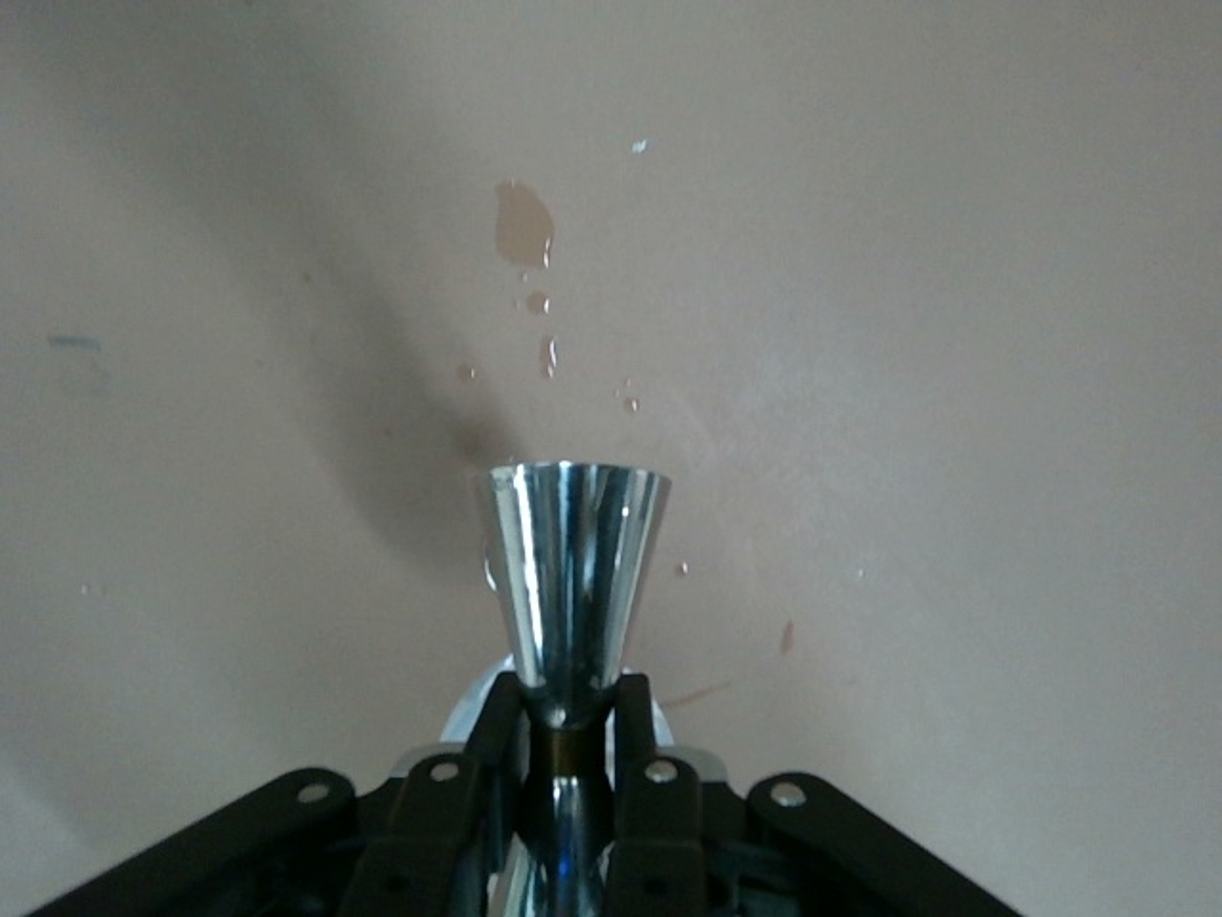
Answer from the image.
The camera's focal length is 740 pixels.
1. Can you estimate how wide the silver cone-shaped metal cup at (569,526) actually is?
1.2 inches
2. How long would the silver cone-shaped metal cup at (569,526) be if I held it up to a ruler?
1.8 inches
